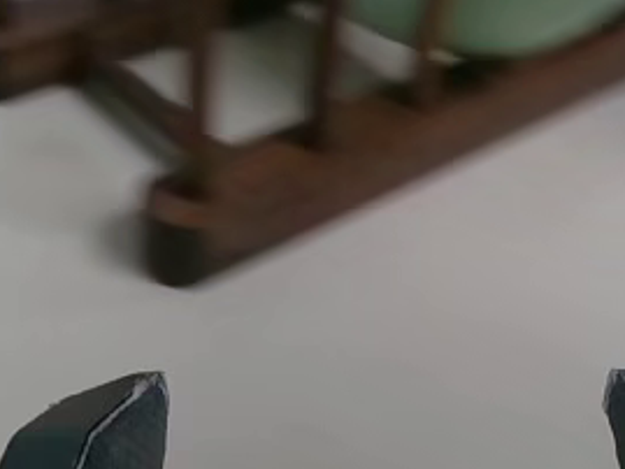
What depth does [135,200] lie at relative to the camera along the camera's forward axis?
239 mm

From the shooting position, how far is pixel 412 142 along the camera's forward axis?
0.820 ft

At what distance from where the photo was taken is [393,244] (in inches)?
9.36

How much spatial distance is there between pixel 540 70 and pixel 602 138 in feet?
0.098

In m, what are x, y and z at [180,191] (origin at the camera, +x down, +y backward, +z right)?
(-0.010, -0.217, -0.031)

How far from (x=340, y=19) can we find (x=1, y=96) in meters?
0.106

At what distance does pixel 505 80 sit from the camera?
27.3cm

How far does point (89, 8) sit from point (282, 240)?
10.2 cm

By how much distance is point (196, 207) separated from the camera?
21.3cm

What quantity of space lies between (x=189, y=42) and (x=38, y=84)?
86mm

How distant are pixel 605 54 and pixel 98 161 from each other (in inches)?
6.30

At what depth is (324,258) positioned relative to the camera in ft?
0.756

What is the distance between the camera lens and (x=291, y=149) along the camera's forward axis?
0.235 m

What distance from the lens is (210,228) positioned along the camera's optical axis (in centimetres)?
21.1

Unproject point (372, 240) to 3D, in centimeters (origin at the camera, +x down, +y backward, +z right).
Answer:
(0.2, -23.8, 1.6)

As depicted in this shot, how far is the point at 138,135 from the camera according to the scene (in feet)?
0.856

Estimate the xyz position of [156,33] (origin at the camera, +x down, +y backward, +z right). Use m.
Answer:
(-0.062, -0.292, -0.048)
